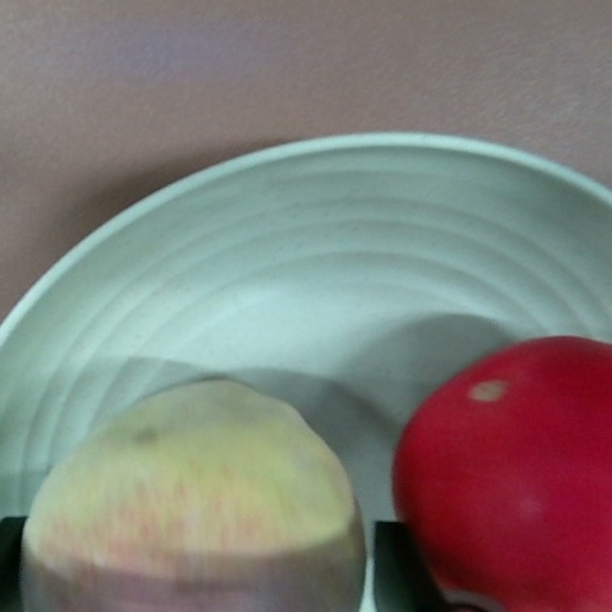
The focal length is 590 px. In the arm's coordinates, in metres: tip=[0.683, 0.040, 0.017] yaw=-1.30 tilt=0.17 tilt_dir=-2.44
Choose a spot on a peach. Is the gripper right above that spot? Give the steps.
Peach: pixel (195, 539)
Spot straight below the gripper: (207, 494)
Gap right in the picture ≈ -0.002 m
Gap up in the picture ≈ 0.029 m (measured parallel to the ground, though from here the point appears below the landing spot)
Picture right, in the arm's axes = (cos(yaw), sin(yaw)) = (cos(-1.30), sin(-1.30)) = (0.267, -0.964)
Picture up, in the arm's axes = (-sin(yaw), cos(yaw)) = (0.964, 0.267)
Move = gap right · picture right + gap up · picture up = -0.002 · (0.267, -0.964) + 0.029 · (0.964, 0.267) = (0.027, 0.010) m
Target = tip + move = (0.683, 0.040) + (0.027, 0.010) = (0.710, 0.050) m
Distance to move = √(0.027² + 0.010²) = 0.029 m
Lined up (within 0.02 m)? 0.029 ≥ 0.02, so no
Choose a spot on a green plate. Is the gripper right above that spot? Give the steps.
Green plate: pixel (259, 258)
Spot straight below the gripper: (207, 494)
Gap right in the picture ≈ 0.016 m
Gap up in the picture ≈ 0.075 m
Picture right, in the arm's axes = (cos(yaw), sin(yaw)) = (cos(-1.30), sin(-1.30)) = (0.267, -0.964)
Picture up, in the arm's axes = (-sin(yaw), cos(yaw)) = (0.964, 0.267)
Move = gap right · picture right + gap up · picture up = 0.016 · (0.267, -0.964) + 0.075 · (0.964, 0.267) = (0.077, 0.005) m
Target = tip + move = (0.683, 0.040) + (0.077, 0.005) = (0.760, 0.045) m
Distance to move = √(0.077² + 0.005²) = 0.077 m
Lined up (within 0.02 m)? 0.077 ≥ 0.02, so no
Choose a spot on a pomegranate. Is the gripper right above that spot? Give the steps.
Pomegranate: pixel (571, 478)
Spot straight below the gripper: (207, 494)
Gap right in the picture ≈ 0.068 m
Gap up in the picture ≈ 0.042 m
Picture right, in the arm's axes = (cos(yaw), sin(yaw)) = (cos(-1.30), sin(-1.30)) = (0.267, -0.964)
Picture up, in the arm's axes = (-sin(yaw), cos(yaw)) = (0.964, 0.267)
Move = gap right · picture right + gap up · picture up = 0.068 · (0.267, -0.964) + 0.042 · (0.964, 0.267) = (0.059, -0.054) m
Target = tip + move = (0.683, 0.040) + (0.059, -0.054) = (0.742, -0.014) m
Distance to move = √(0.059² + (-0.054)²) = 0.080 m
Lined up (within 0.02 m)? 0.080 ≥ 0.02, so no
